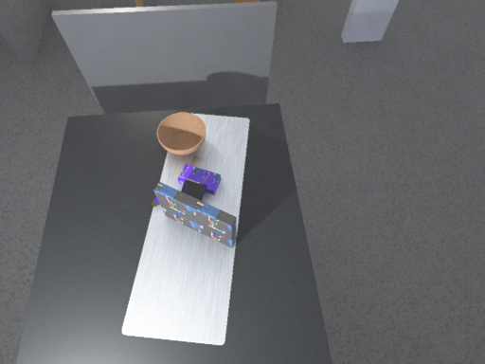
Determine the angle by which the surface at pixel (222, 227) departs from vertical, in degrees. approx. 0 degrees
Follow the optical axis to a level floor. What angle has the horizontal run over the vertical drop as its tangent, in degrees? approx. 30 degrees
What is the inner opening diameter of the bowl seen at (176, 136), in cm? approx. 12.4 centimetres
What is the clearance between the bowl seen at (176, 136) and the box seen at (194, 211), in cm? approx. 13.7 centimetres
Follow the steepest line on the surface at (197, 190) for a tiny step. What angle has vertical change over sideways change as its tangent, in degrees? approx. 21 degrees
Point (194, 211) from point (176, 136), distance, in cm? approx. 31.7 centimetres
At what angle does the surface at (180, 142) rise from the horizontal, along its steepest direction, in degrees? approx. 0 degrees
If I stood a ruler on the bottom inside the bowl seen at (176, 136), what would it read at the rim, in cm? approx. 4.9 centimetres
